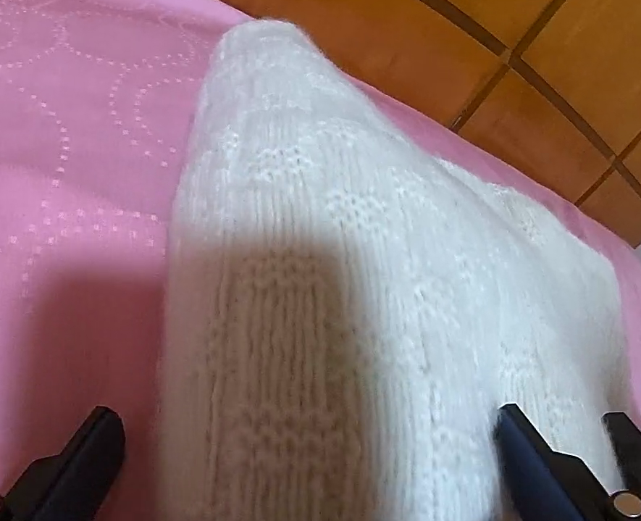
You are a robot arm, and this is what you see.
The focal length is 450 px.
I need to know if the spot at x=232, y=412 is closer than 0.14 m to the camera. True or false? true
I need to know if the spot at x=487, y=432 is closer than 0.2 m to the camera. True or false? true
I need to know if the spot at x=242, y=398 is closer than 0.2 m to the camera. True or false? true
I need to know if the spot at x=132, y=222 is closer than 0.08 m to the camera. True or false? false
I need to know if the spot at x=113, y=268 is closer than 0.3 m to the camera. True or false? true
